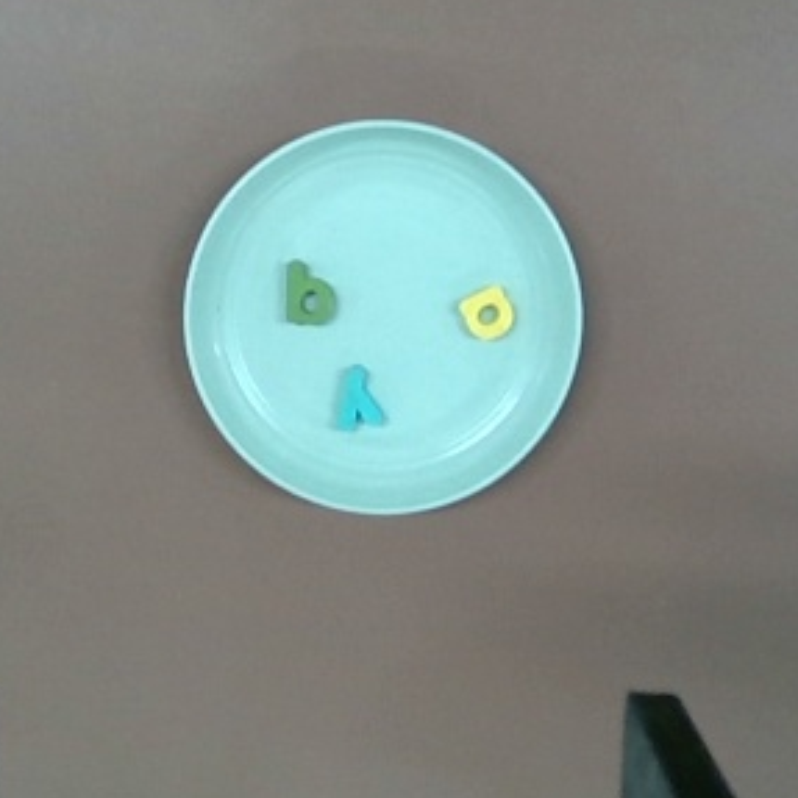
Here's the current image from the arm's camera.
Operator: I'm about to grab the blue plate. How wide is it? (Unit: centimeters) Don't use digits.
Robot: twenty centimetres
